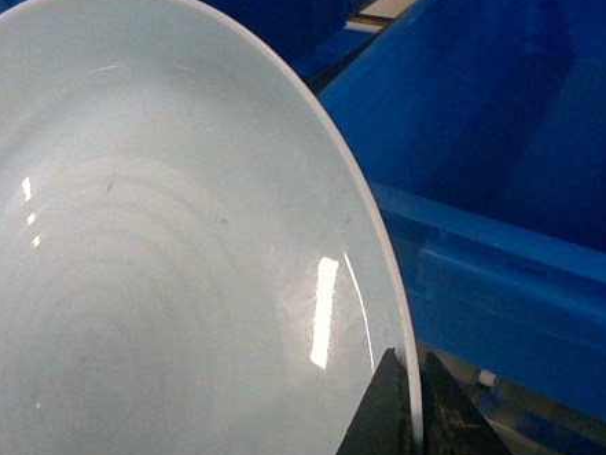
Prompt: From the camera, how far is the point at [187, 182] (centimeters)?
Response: 13.1 cm

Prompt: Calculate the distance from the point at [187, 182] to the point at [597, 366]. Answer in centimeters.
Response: 23.5 cm

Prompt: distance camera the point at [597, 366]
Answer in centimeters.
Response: 26.5 cm

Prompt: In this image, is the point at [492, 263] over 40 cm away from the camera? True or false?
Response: false

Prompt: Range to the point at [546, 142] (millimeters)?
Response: 534 mm

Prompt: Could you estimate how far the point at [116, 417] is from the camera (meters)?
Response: 0.136 m

